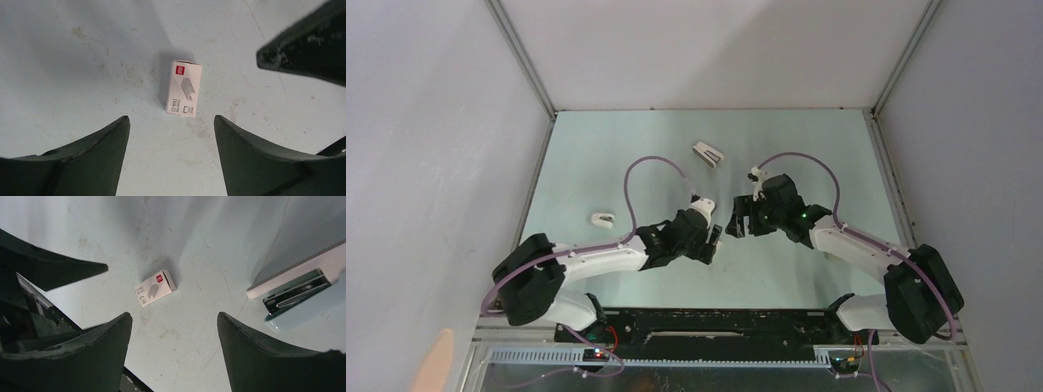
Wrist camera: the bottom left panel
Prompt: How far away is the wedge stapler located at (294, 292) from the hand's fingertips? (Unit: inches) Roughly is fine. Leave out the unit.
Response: 4

